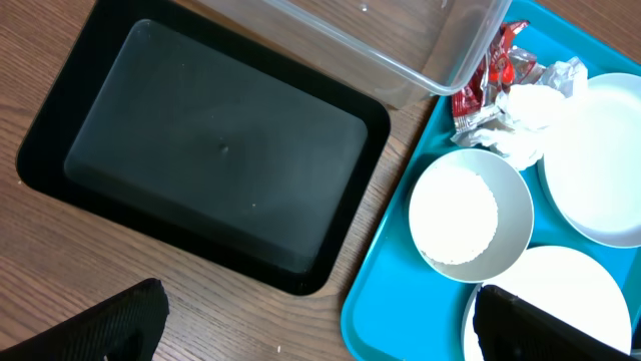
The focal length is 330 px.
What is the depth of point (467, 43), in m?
0.263
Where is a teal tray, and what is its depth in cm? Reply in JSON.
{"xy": [402, 317], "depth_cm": 32.8}
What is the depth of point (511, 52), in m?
0.342
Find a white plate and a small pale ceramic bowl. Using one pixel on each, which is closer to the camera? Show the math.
White plate: at (591, 164), depth ~ 35.8 cm
Small pale ceramic bowl: at (504, 181), depth ~ 31.3 cm
Depths: 31.3 < 35.8
Answer: small pale ceramic bowl
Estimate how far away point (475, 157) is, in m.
0.309
